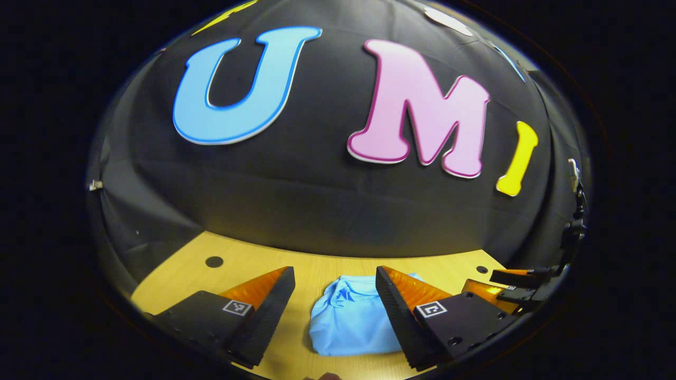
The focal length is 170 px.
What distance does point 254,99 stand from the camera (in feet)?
0.715

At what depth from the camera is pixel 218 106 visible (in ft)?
0.688

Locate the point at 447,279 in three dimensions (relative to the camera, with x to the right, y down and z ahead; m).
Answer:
(0.294, 0.273, 0.347)

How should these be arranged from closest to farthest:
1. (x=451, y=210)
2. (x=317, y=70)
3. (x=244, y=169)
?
(x=317, y=70) → (x=244, y=169) → (x=451, y=210)

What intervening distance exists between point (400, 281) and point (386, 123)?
10.26 inches

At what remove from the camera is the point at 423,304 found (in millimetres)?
72

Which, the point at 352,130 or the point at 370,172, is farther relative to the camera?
the point at 370,172

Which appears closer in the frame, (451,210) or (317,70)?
(317,70)

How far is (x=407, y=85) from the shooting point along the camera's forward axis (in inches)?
9.14

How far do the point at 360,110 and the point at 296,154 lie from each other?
0.447ft

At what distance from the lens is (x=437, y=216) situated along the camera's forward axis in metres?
0.367

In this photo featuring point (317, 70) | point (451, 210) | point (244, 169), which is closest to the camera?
point (317, 70)

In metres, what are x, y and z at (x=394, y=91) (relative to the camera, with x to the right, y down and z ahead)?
(0.092, -0.202, 0.236)

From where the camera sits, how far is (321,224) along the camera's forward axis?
1.201 feet

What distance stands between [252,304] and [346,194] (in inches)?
10.63

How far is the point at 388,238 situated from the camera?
39.7 cm

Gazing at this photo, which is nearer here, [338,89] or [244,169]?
[338,89]

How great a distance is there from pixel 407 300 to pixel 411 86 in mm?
345

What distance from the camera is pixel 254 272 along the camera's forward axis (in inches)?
12.74

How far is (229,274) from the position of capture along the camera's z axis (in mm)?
291

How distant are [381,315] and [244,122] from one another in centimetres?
48.7

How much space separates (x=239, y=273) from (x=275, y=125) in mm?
368

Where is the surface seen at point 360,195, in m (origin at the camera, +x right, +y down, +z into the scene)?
(0.037, 0.003, 0.324)
